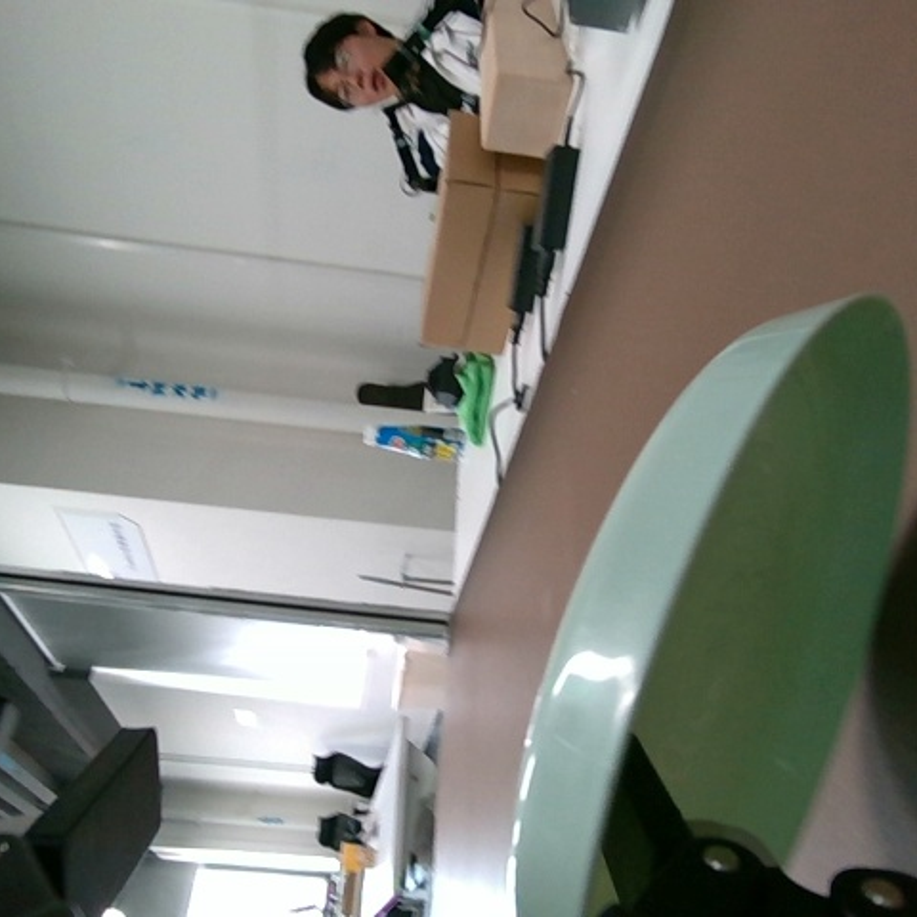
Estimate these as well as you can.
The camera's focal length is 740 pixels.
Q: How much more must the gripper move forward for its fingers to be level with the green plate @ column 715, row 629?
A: 0.026 meters
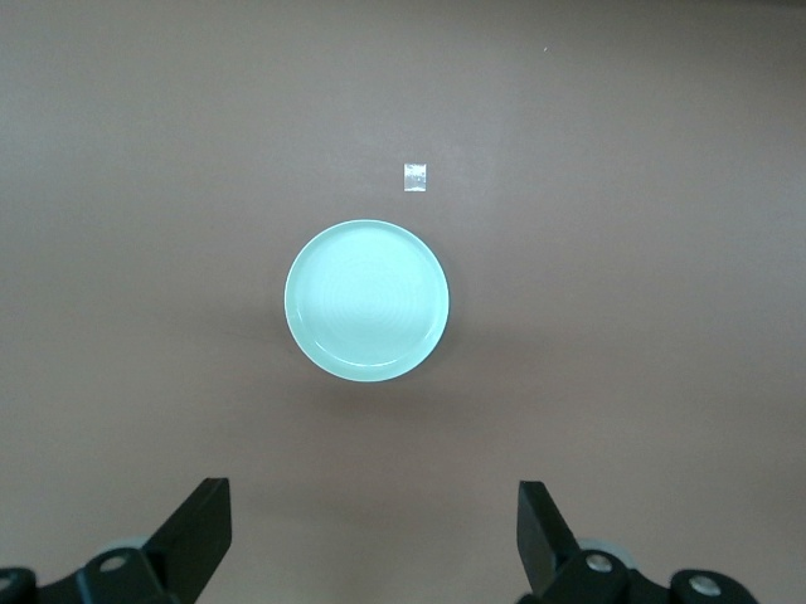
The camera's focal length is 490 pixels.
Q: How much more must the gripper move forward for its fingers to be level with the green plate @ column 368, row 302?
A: 0.403 meters
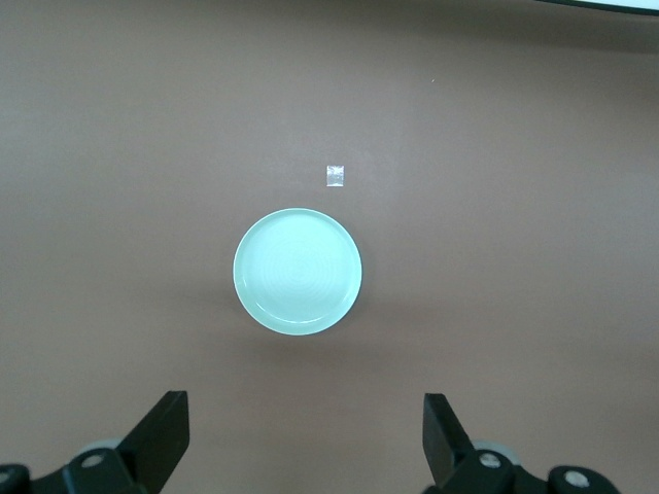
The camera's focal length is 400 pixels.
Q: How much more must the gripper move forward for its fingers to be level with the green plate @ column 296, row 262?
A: 0.425 meters
